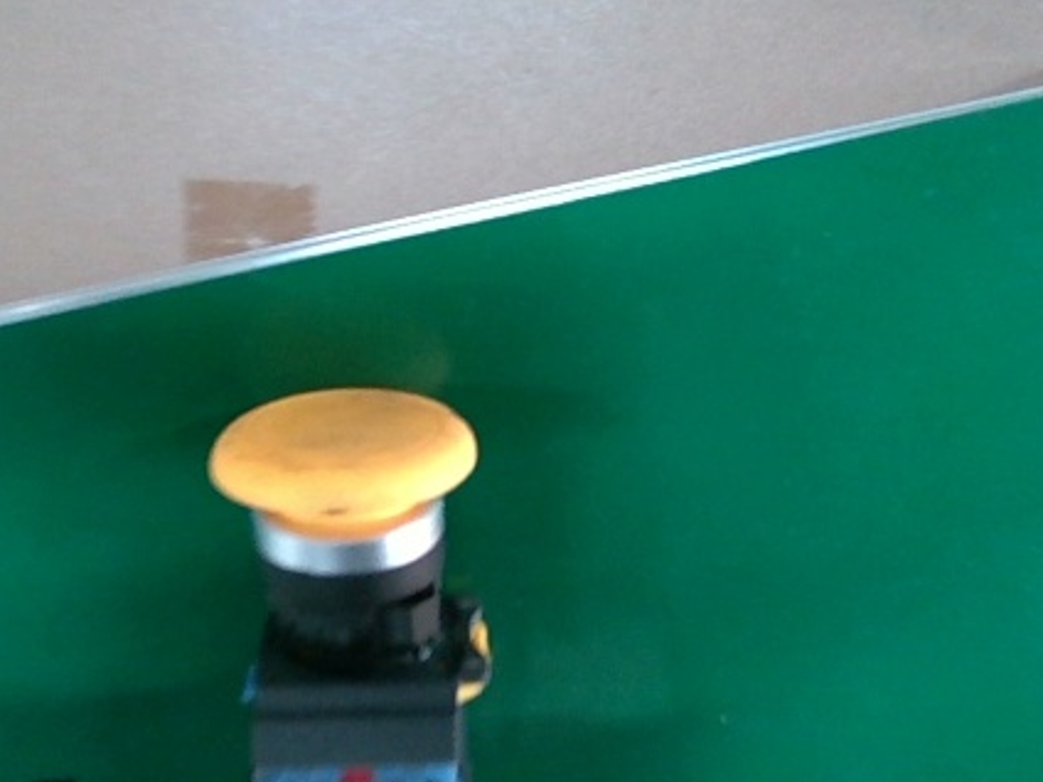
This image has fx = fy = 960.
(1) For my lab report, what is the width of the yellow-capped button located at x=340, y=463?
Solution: 3.9 centimetres
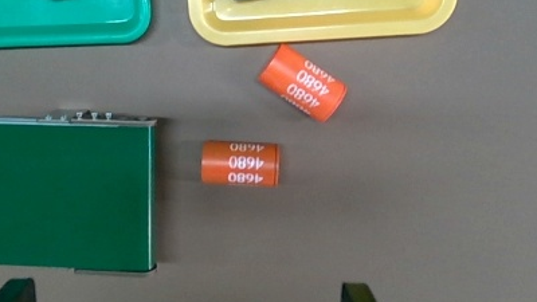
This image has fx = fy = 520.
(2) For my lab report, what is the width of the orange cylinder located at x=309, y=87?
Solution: 4.4 centimetres
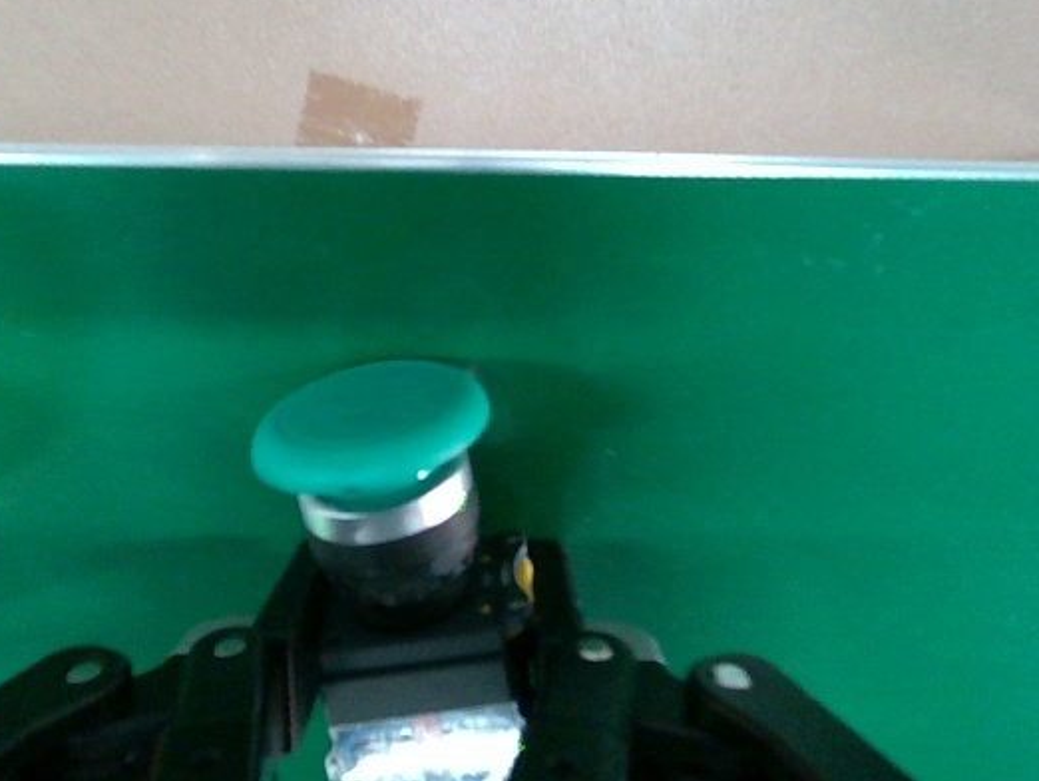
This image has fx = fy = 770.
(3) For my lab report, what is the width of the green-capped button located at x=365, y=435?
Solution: 3.6 centimetres
